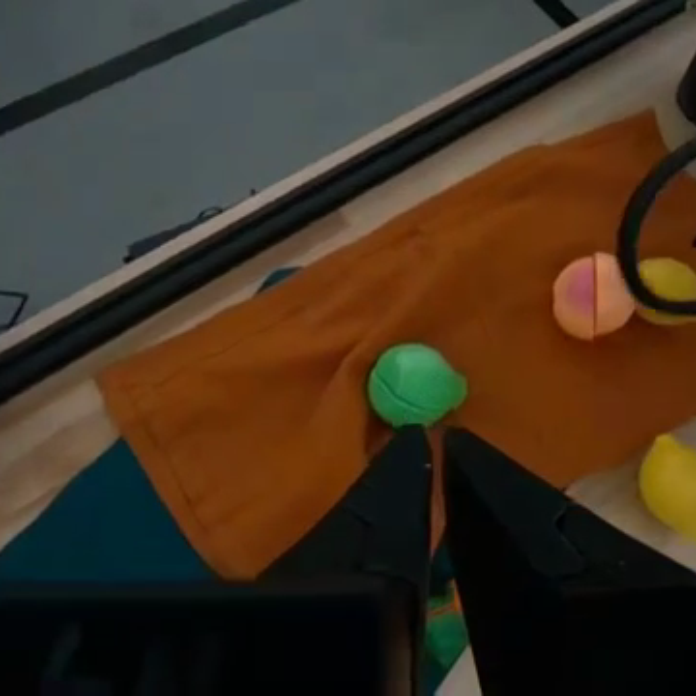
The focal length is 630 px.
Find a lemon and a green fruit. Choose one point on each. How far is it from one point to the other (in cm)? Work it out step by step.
Lemon: at (679, 492), depth ~ 35.8 cm
Green fruit: at (418, 387), depth ~ 35.3 cm
Gap across the image ~ 16.2 cm
Depth gap = 35.8 - 35.3 = 0.5 cm
Total distance = sqrt(gap across the image**2 + depth gap**2) = sqrt(16.2**2 + 0.5**2) = 16.2 cm
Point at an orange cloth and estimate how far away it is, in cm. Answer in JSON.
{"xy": [236, 405], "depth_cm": 37.4}
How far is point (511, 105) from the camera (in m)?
0.493
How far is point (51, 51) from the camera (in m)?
1.525
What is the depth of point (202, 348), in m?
0.386
